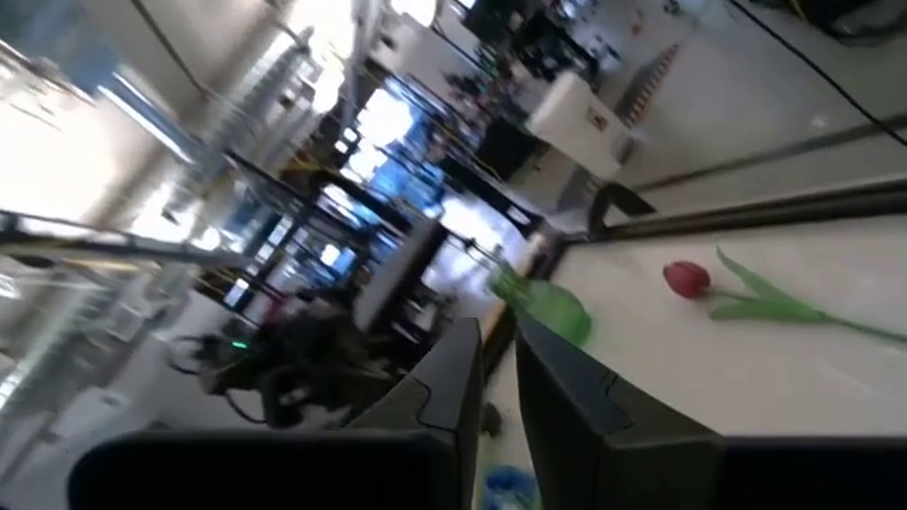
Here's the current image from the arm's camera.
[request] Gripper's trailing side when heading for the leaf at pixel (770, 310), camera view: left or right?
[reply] left
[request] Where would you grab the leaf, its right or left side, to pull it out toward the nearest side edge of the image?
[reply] right
